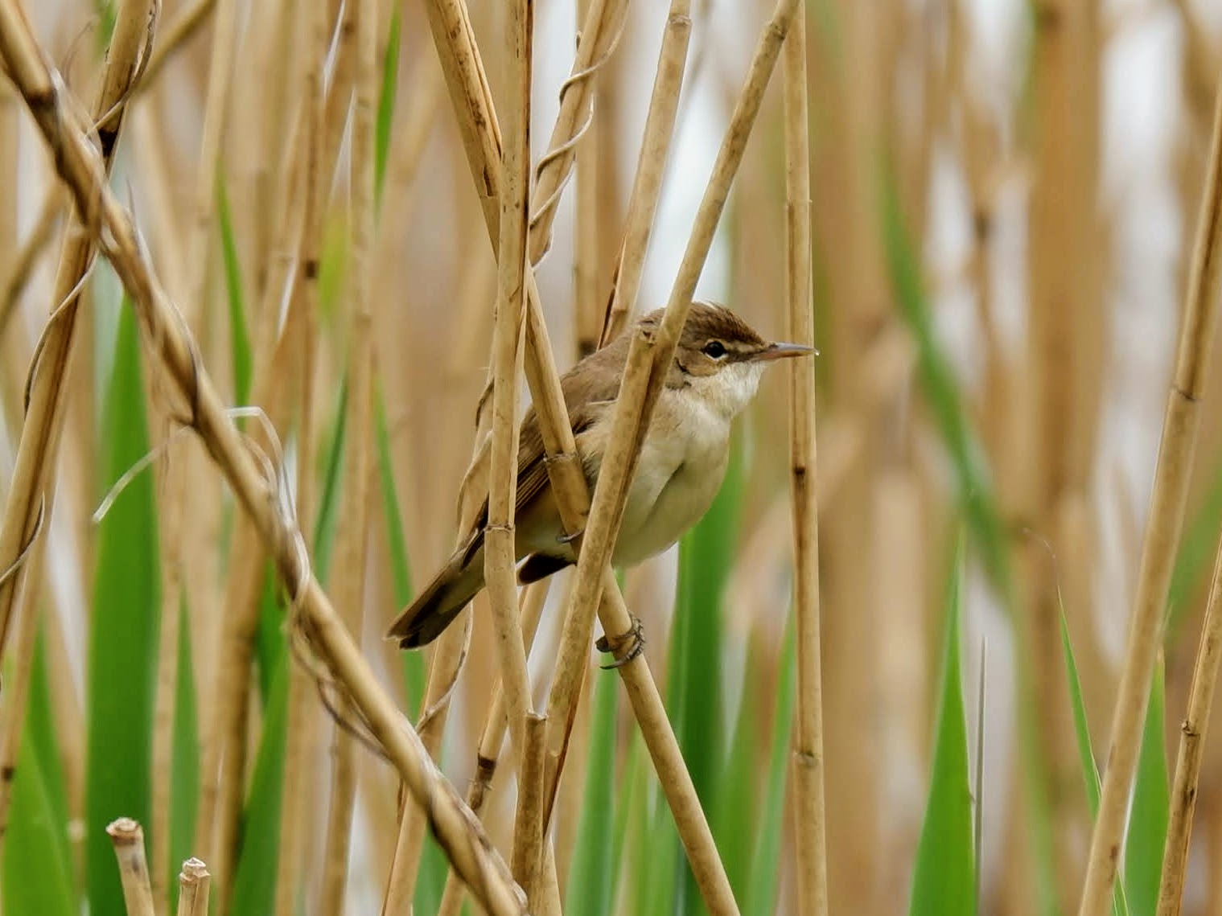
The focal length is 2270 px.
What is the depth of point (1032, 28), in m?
0.615
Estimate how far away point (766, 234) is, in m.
0.689
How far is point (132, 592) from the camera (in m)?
0.473
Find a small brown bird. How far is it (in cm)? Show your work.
Position in the image: (657, 475)
Opposite edges: (401, 644), (764, 339)
Span in pixels = √((764 - 401)² + (644 - 339)²) = 474 px
Real span ≈ 11.3 cm
Depth = focal length × real span / span in pixels = 2270 × 11.3 / 474 = 54.1 cm
